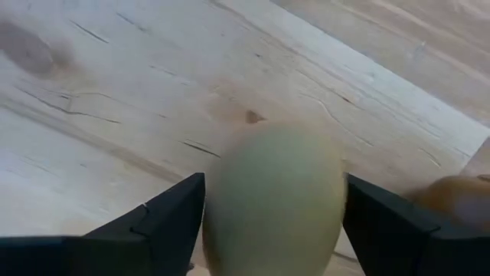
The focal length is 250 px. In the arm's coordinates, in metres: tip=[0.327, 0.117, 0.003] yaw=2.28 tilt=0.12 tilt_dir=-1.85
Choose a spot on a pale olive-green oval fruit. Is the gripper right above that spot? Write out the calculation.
Pale olive-green oval fruit: pixel (275, 200)
Where the gripper would land: (273, 179)
Error right in the picture ≈ -0.001 m
Error up in the picture ≈ 0.005 m (as if seen from straight overhead; perspective puts the point's pixel below the landing spot)
Picture right, in the arm's axes = (cos(yaw), sin(yaw)) = (cos(2.28), sin(2.28)) = (-0.651, 0.759)
Picture up, in the arm's axes = (-sin(yaw), cos(yaw)) = (-0.759, -0.651)
Move = error right × picture right + error up × picture up = -0.001 × (-0.651, 0.759) + 0.005 × (-0.759, -0.651) = (-0.003, -0.004) m
Target = tip + move = (0.327, 0.117) + (-0.003, -0.004) = (0.324, 0.113) m
Distance to move = √((-0.003)² + (-0.004)²) = 0.005 m
Lined up (within 0.02 m)? 0.005 < 0.02, so yes
